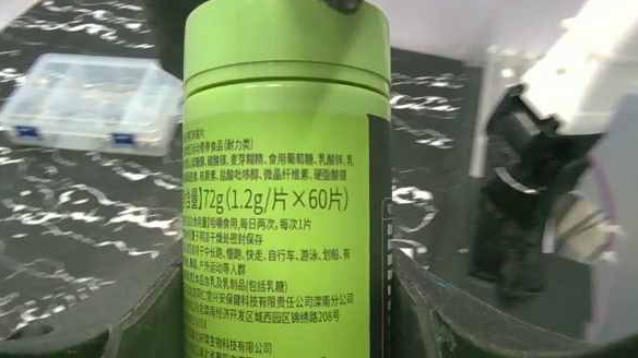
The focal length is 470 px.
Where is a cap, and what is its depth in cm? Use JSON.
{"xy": [270, 33], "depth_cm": 9.0}
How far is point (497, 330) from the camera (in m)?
0.076
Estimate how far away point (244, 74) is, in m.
0.091
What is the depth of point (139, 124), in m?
0.546
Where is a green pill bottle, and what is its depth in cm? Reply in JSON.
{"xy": [285, 139], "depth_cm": 8.9}
